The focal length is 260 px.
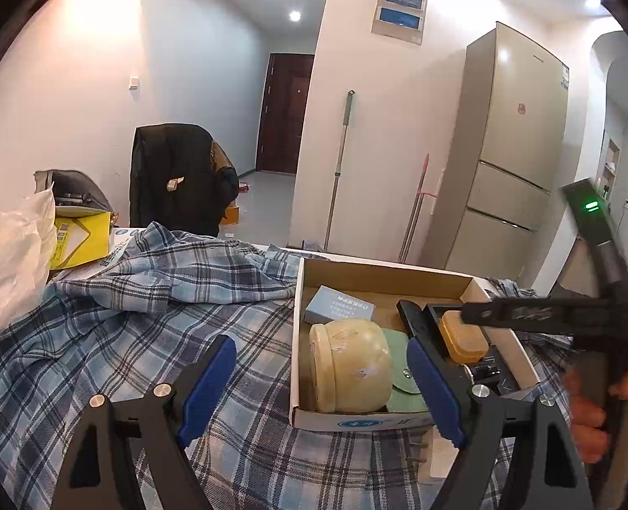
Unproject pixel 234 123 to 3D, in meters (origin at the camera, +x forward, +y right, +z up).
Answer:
(3.039, -1.075, 1.788)

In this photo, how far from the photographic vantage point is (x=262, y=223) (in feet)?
7.601

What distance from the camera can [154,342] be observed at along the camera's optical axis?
0.203 m

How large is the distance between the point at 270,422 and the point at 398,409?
0.316 ft

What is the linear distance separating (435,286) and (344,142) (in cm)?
138.5

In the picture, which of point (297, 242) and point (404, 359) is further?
point (297, 242)

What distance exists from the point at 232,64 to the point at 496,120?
2.970 meters

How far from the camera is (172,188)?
1.180 meters

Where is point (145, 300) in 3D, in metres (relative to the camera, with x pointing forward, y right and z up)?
(0.202, -0.160, -0.041)

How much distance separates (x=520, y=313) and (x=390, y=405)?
4.41 inches

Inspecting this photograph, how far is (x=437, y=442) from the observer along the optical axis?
0.130 meters

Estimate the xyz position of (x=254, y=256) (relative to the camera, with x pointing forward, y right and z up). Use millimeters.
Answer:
(338, -80, -1)

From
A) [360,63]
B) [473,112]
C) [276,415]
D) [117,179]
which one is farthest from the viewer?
[117,179]

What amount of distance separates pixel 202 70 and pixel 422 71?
6.812 feet

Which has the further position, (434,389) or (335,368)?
(335,368)

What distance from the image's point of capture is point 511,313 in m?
0.118

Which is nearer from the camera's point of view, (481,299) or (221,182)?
(481,299)

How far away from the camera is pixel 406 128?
54.27 inches

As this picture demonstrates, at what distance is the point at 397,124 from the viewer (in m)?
1.381

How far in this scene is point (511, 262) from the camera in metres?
1.151

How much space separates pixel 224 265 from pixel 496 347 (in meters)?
0.342

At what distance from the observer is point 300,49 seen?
3169 millimetres

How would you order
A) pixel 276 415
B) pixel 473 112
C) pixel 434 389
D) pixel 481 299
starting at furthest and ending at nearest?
pixel 473 112 > pixel 481 299 > pixel 276 415 > pixel 434 389
